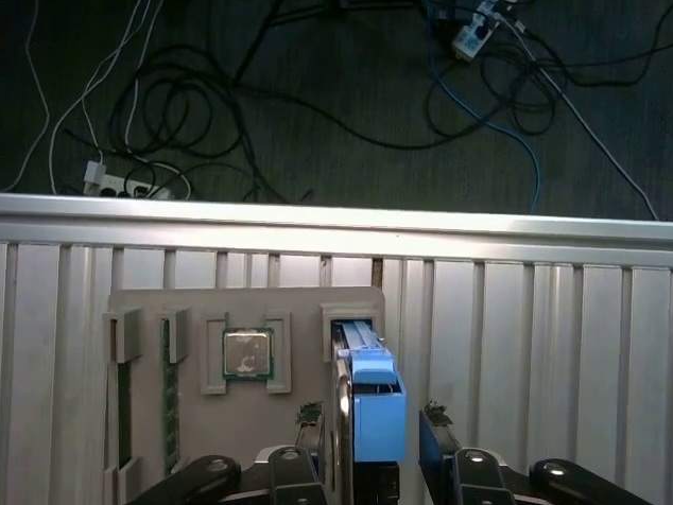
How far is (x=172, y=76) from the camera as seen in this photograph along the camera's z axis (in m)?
1.15

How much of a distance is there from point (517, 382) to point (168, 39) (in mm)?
1234

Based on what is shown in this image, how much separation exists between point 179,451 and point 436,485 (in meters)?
0.25

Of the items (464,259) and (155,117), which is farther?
(155,117)

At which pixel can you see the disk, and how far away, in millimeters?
(375, 380), 160 millimeters

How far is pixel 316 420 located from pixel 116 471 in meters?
0.24

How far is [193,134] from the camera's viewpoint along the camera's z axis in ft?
3.77

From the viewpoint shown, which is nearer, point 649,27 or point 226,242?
point 226,242

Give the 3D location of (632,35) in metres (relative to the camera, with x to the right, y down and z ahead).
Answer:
(0.844, -0.619, 1.195)

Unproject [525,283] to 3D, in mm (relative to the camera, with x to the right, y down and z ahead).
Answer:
(148, 25, 327)

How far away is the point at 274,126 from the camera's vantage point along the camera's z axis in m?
1.15

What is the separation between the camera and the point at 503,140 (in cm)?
117.7

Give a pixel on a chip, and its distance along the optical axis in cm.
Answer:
(246, 353), 29.9 cm

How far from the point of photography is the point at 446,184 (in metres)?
1.17

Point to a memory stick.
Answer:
(167, 390)

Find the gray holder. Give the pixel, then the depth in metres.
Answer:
(252, 303), 0.311 metres

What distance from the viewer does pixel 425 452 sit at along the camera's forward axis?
0.446ft

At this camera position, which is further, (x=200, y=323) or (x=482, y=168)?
(x=482, y=168)

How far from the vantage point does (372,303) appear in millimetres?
314

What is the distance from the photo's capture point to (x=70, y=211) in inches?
12.43

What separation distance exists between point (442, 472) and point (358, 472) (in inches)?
2.40

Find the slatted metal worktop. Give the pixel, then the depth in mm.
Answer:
[528, 348], 326 mm
